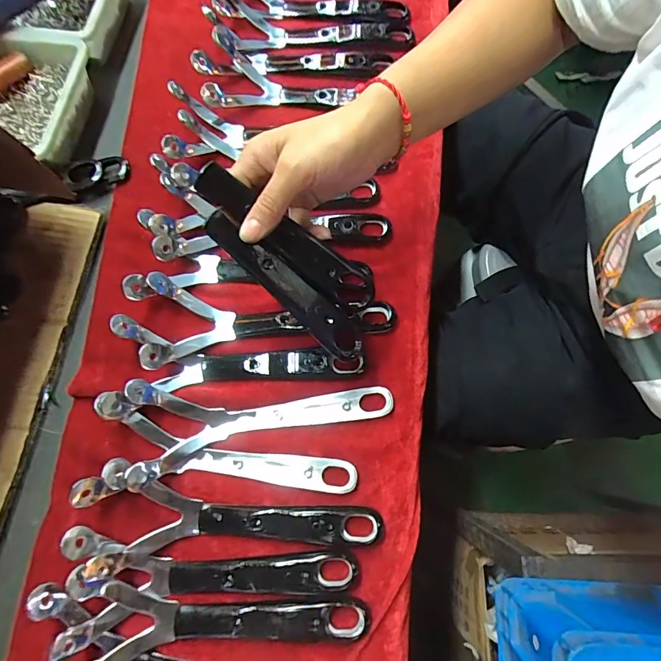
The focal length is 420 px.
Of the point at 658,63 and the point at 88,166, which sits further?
the point at 88,166

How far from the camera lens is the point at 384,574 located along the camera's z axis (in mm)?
341

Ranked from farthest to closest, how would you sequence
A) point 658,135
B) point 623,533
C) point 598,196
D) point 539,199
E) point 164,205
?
point 623,533 → point 539,199 → point 164,205 → point 598,196 → point 658,135

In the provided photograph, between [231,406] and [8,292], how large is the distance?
0.253 meters

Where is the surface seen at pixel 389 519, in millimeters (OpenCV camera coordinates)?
(50, 159, 352)

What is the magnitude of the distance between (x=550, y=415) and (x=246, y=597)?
33.7 cm

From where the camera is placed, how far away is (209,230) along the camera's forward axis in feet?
0.908

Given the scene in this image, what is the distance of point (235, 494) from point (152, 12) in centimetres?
56.2

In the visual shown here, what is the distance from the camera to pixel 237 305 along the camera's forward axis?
0.405 m

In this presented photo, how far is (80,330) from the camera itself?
0.412 metres

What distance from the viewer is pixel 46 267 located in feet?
1.370

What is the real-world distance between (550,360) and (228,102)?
1.445ft

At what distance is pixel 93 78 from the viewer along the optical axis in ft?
1.607

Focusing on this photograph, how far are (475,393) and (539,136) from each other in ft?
1.074

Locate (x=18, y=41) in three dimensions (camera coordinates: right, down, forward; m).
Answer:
(-0.329, -0.305, 0.443)

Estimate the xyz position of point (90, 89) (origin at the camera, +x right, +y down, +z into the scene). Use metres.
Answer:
(-0.272, -0.273, 0.474)

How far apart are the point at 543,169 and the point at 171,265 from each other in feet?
1.449

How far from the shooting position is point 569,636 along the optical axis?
0.967ft

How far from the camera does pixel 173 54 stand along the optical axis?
0.484 m

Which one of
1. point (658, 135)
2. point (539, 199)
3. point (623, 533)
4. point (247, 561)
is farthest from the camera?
point (623, 533)

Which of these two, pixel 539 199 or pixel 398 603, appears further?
pixel 539 199

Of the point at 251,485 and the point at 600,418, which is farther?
the point at 600,418

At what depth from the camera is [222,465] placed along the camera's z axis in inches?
14.35
